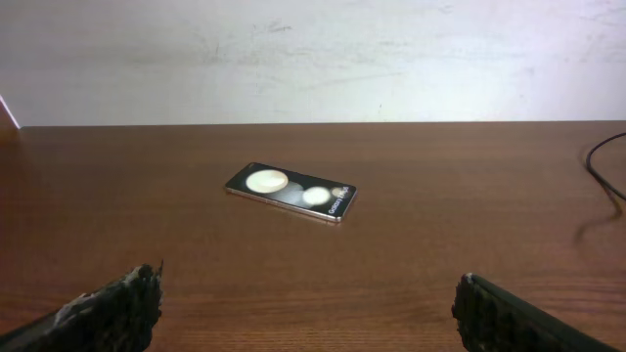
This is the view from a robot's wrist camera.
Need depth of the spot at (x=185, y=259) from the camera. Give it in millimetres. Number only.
329
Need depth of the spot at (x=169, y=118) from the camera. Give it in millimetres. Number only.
620
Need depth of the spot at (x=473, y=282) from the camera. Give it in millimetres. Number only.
91
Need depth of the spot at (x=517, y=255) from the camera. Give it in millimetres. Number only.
327
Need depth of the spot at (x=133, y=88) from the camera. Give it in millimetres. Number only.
586
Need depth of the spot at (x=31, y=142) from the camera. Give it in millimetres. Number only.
575
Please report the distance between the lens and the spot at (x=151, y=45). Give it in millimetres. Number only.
545
